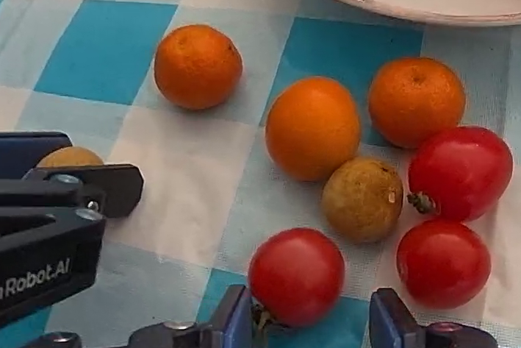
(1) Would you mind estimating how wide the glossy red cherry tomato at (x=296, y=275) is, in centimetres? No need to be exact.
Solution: 3
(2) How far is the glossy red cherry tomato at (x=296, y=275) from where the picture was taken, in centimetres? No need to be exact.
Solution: 16
